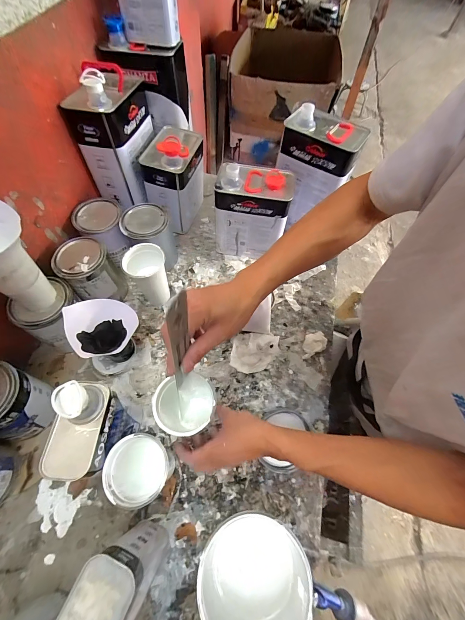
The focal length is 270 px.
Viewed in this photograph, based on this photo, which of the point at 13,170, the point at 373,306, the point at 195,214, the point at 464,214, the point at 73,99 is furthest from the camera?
the point at 195,214

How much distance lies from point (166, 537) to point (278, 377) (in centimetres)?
32.5

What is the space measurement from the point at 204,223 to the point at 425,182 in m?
0.572

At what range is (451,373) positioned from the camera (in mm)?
242

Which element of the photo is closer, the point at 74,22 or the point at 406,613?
the point at 74,22

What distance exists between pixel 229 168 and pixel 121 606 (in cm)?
65.7

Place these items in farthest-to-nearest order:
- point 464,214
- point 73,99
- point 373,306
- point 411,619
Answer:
point 411,619 > point 73,99 > point 373,306 > point 464,214

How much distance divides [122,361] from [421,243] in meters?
0.542

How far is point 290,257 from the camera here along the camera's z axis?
343 mm

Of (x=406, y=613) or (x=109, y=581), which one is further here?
(x=406, y=613)

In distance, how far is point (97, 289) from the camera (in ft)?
1.843

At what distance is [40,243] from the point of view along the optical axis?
1.792ft

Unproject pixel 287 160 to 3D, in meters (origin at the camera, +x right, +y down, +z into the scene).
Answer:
(0.125, -0.339, 0.616)

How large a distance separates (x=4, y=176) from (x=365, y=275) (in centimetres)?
168.0

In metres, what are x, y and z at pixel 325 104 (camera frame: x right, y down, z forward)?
(0.298, -0.662, 0.873)

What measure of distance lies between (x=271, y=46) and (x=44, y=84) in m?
0.960

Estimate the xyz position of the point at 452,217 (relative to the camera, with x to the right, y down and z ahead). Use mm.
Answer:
(209, -87, 258)

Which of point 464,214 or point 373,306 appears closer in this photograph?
point 464,214

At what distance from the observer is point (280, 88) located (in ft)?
2.816

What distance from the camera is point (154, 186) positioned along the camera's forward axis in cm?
63.8

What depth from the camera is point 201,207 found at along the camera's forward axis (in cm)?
81.5

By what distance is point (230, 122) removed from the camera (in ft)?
3.154

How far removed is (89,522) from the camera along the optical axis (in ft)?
1.454
